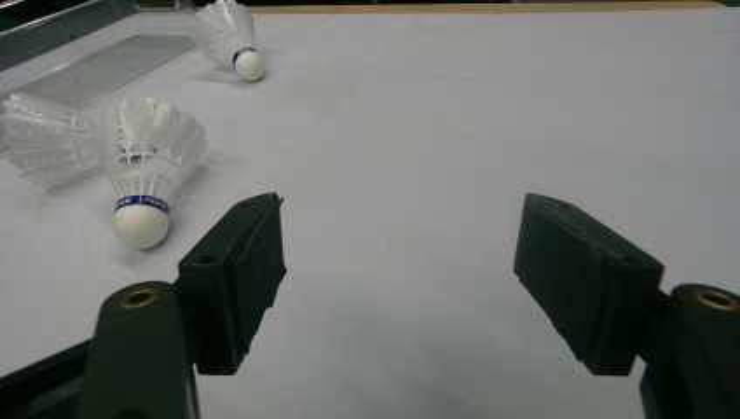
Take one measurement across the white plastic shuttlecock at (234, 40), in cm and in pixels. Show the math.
True span ~ 5.2 cm
Endpoints: (201, 48), (254, 36)
Span in the image = sqrt((254 - 201)**2 + (48 - 36)**2) = 54 px
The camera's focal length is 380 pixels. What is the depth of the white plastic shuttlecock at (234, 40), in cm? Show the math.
Depth = focal length * true span / span in the image = 380 * 5.2 / 54 = 36.6 cm
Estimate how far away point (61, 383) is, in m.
0.063
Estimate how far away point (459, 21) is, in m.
0.389
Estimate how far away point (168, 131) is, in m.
0.214
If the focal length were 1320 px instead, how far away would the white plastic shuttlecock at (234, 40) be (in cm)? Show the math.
Depth = focal length * true span / span in the image = 1320 * 5.2 / 54 = 127.1 cm
